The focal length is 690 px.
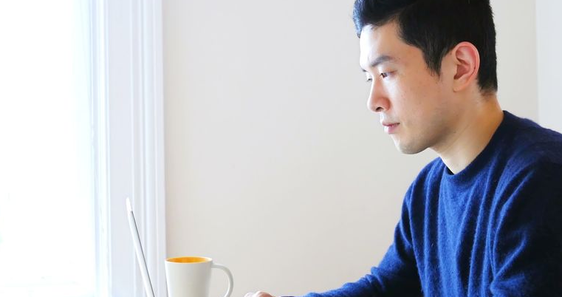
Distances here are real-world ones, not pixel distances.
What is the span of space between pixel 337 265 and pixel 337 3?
31.6 inches

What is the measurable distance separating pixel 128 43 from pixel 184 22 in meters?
0.18

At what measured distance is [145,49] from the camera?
200 cm

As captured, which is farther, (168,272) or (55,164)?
(55,164)

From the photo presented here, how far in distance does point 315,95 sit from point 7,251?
1.04 metres

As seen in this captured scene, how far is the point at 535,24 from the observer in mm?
2221

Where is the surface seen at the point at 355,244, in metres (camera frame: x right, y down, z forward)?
(0.23, 0.30, 2.12)

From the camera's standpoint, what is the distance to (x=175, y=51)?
2050mm

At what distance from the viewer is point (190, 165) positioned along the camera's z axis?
2057 millimetres

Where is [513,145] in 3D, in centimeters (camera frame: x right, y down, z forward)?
(35, -1, 103)

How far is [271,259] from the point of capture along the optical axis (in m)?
2.09

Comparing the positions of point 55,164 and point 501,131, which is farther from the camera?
point 55,164

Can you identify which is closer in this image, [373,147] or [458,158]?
[458,158]

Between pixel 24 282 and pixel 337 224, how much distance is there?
960 millimetres

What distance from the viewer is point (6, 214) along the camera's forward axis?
6.91 feet

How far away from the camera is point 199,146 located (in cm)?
206

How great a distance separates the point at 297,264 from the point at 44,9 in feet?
3.52

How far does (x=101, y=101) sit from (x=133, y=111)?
10 centimetres

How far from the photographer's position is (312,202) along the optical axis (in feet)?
6.91

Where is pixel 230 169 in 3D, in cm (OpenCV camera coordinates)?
(-15, 6, 207)

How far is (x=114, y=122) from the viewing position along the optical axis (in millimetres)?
1992
